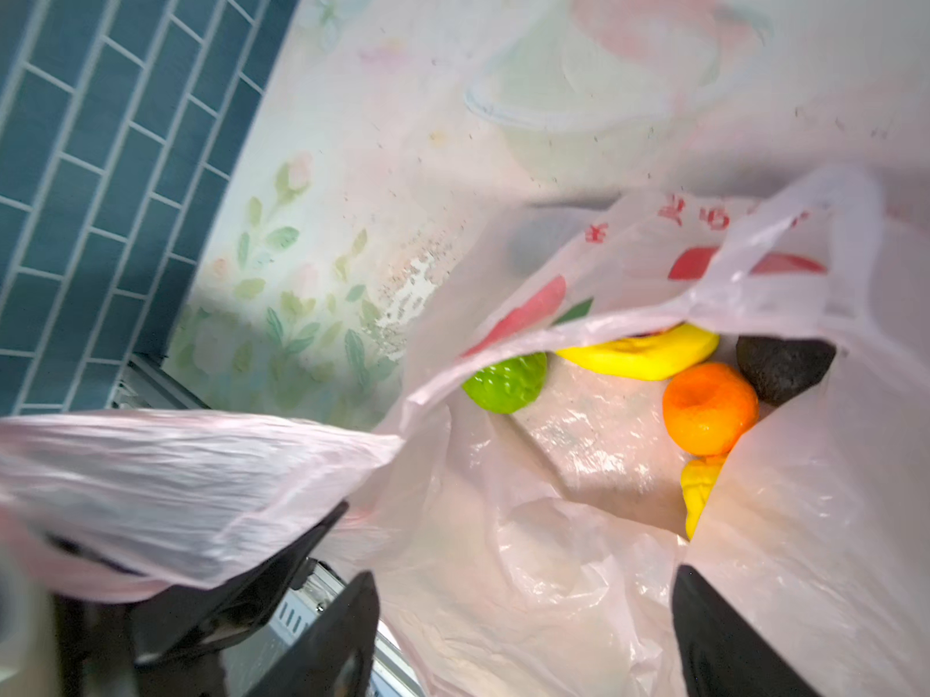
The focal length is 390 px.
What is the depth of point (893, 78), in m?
0.292
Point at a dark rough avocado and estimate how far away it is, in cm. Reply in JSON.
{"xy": [783, 366], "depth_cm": 25.8}
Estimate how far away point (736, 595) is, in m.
0.199
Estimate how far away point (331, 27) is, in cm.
51.1
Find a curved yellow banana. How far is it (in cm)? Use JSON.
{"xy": [655, 356], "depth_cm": 29.5}
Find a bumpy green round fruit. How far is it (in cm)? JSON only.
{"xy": [504, 385], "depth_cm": 29.7}
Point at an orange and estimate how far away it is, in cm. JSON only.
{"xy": [709, 402], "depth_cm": 26.5}
